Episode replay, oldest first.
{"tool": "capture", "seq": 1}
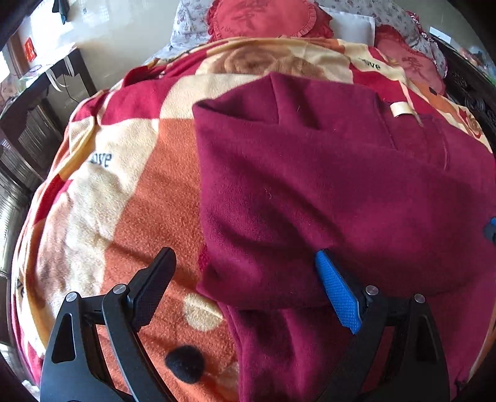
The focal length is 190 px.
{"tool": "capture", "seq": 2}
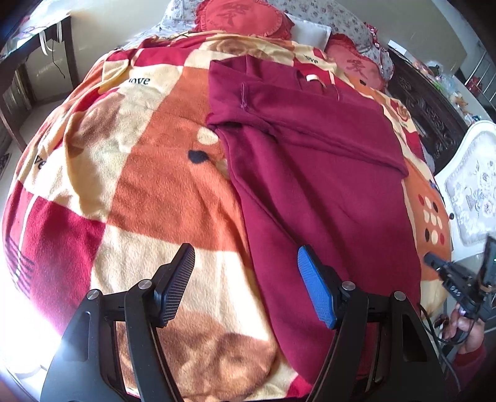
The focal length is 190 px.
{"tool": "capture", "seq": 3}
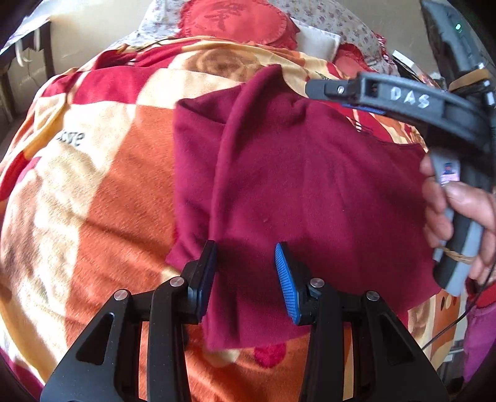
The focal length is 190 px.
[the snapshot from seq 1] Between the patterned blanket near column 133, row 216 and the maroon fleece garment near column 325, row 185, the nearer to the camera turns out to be the maroon fleece garment.
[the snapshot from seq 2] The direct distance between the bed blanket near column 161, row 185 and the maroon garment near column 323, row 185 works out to 201 mm.
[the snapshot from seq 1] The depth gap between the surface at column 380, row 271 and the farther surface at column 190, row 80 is 79 mm.
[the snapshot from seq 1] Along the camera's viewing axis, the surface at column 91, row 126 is 190 mm out.
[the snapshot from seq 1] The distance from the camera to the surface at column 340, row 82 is 141 mm.
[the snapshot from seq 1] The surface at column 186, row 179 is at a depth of 155 mm.
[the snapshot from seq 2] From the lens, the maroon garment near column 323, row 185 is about 240 mm away.
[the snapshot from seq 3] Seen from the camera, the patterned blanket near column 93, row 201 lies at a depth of 122 mm.
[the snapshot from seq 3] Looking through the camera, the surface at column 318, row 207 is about 132 mm away.
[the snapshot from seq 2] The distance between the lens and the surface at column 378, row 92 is 574 mm.
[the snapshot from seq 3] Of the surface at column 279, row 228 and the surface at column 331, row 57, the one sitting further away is the surface at column 331, row 57.
